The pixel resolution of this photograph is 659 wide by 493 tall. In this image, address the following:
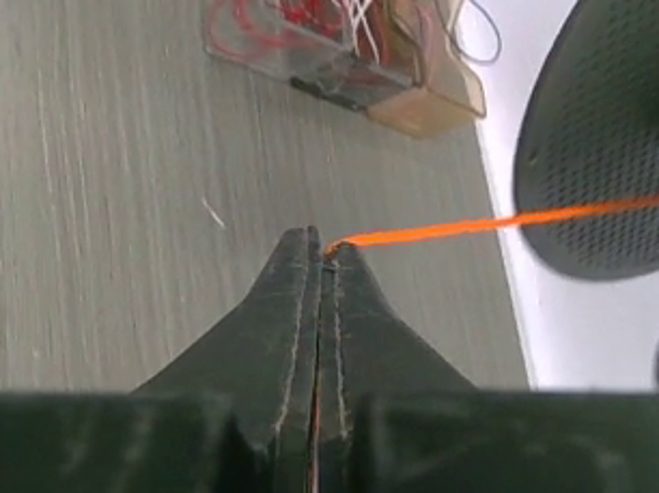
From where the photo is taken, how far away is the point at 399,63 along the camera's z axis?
2.037 feet

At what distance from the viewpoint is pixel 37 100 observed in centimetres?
45.6

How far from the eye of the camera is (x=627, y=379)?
72.3cm

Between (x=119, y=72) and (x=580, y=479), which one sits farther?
(x=119, y=72)

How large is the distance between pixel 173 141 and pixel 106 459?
0.498 meters

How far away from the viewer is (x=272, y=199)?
0.571 metres

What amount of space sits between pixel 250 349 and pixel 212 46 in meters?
0.493

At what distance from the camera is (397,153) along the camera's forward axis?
2.249 ft

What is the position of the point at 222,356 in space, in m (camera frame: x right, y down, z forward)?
(-0.011, 0.012, 0.093)

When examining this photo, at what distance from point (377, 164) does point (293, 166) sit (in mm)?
96

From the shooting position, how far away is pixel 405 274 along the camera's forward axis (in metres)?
0.654

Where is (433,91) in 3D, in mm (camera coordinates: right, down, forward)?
(79, -117, 627)

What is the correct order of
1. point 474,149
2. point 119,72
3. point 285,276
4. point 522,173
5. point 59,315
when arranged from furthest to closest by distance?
point 474,149
point 119,72
point 59,315
point 522,173
point 285,276

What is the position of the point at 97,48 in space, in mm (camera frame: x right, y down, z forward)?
(-138, -118, 494)

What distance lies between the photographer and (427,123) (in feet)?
2.232

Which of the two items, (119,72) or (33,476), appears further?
(119,72)

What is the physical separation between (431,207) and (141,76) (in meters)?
0.285

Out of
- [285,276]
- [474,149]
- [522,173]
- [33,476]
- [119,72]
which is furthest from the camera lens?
[474,149]

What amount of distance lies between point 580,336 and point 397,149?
23.9 cm

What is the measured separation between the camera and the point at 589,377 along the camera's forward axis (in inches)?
29.39

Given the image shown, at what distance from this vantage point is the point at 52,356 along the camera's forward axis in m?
0.430

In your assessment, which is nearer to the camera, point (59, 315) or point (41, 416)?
point (41, 416)

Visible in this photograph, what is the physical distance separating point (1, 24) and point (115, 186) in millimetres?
108
